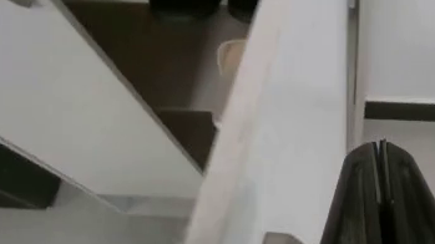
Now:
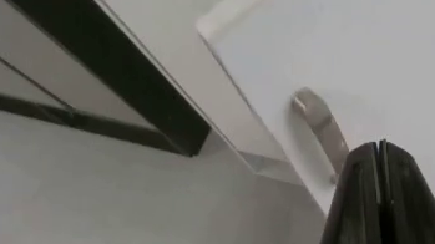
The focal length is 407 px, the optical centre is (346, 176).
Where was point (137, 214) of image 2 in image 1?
out of view
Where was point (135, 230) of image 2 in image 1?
out of view
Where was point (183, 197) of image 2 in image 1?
out of view
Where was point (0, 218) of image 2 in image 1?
out of view
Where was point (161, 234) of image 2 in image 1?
out of view
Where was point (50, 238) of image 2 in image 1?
out of view
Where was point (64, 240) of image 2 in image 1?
out of view
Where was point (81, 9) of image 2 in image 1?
out of view
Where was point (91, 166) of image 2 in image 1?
out of view
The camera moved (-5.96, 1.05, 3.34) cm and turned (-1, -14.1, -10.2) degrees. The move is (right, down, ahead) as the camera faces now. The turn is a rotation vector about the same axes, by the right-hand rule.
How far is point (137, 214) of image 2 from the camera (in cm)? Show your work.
Same point in image 1: out of view, so can't triangulate
Estimated depth ≈ 123.9 cm
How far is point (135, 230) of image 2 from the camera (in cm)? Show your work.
Same point in image 1: out of view, so can't triangulate
Estimated depth ≈ 121.7 cm
